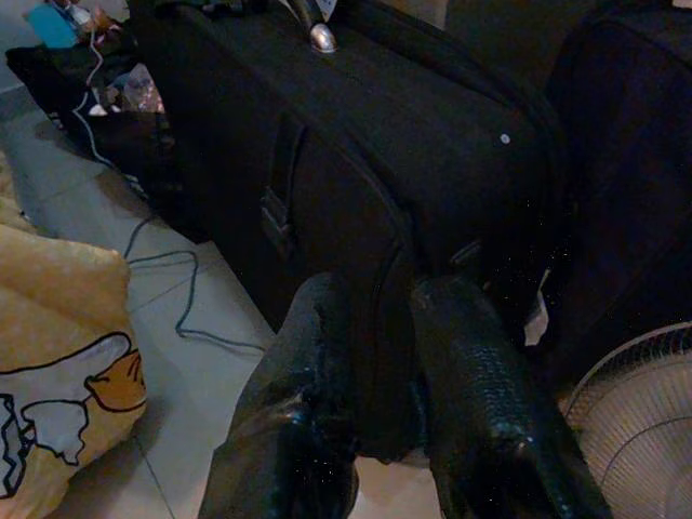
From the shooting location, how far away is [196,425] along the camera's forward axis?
787 mm

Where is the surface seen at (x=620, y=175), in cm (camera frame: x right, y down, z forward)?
(26.0, -7.7, 41.7)

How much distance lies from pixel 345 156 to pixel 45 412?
0.522 metres

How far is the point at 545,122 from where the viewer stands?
0.367 metres

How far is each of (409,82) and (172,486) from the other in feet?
2.372

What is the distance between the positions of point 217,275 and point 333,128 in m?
0.700

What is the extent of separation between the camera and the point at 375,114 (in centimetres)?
37.4

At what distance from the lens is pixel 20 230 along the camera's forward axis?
506 mm

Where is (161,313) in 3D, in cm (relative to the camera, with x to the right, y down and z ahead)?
(-39.3, 11.9, 94.5)

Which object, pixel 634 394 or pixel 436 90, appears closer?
pixel 436 90

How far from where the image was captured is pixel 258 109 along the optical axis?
430 millimetres

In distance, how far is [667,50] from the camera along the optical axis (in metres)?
0.354

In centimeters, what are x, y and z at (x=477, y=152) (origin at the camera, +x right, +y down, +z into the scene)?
(10.4, -8.2, 34.9)

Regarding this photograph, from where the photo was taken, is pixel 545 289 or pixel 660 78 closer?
pixel 660 78

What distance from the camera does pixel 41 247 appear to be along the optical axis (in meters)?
0.506

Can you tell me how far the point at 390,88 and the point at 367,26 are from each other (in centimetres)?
11.7

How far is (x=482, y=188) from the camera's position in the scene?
13.71 inches

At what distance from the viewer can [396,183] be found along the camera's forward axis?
1.089 feet

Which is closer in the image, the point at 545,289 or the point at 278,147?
the point at 278,147

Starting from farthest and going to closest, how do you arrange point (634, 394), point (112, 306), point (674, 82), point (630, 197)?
point (112, 306) → point (634, 394) → point (630, 197) → point (674, 82)

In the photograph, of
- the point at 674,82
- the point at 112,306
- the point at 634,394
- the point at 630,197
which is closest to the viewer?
the point at 674,82

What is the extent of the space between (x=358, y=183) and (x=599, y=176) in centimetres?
26.1

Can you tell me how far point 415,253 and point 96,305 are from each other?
0.459 m
